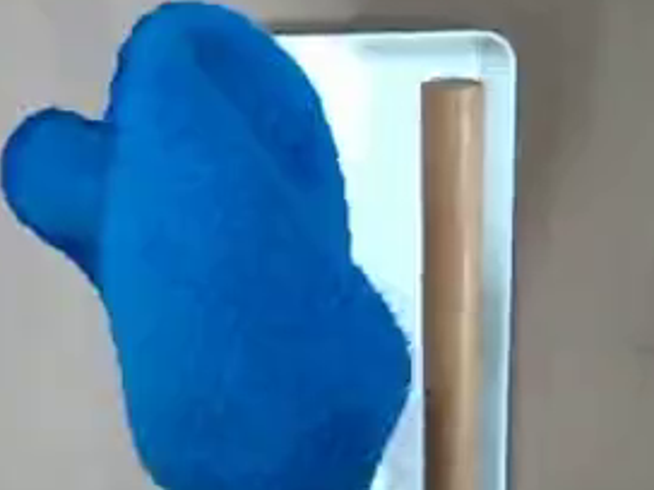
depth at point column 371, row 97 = 31.2 cm
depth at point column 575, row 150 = 31.9 cm
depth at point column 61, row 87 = 32.2 cm
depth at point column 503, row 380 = 34.2 cm
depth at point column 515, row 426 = 35.5 cm
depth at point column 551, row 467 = 36.0 cm
